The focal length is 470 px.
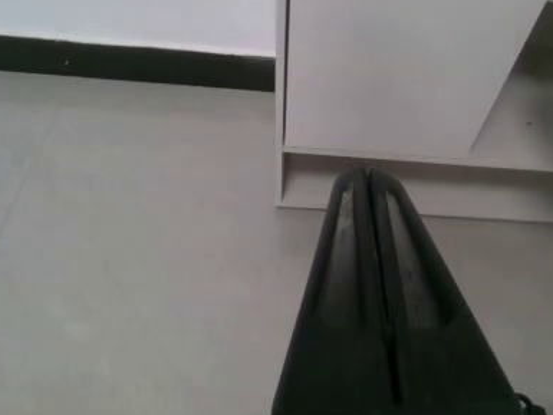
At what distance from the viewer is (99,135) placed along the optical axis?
2.634 ft

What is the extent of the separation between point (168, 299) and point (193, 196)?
169 millimetres

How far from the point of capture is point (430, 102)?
538 millimetres

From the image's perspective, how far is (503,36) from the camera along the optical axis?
1.507 ft

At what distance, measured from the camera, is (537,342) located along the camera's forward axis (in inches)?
24.51

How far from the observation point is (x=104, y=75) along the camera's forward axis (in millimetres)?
865

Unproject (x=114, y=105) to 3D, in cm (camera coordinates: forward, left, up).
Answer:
(83.9, 27.7, 17.6)

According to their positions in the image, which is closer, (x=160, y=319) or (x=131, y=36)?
(x=160, y=319)

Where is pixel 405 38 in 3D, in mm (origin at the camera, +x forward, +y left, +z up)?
(471, -133, 175)

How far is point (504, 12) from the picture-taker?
0.439 meters

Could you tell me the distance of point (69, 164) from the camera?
0.772 m

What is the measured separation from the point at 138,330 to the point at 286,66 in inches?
15.11

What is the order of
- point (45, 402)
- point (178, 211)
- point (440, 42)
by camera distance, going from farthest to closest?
1. point (178, 211)
2. point (45, 402)
3. point (440, 42)

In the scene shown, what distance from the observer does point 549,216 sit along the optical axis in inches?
28.52

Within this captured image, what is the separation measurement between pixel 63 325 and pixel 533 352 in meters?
0.626

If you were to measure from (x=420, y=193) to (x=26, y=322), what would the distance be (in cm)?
57.9

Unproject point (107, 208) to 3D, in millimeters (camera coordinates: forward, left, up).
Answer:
(730, 250, -2)

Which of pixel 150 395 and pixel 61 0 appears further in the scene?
pixel 61 0

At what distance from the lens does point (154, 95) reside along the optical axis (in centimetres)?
85.2

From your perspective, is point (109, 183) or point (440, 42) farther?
point (109, 183)

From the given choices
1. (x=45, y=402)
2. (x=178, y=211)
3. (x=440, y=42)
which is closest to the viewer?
(x=440, y=42)

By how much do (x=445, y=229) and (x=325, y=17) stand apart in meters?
0.408

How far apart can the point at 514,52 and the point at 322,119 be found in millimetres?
227
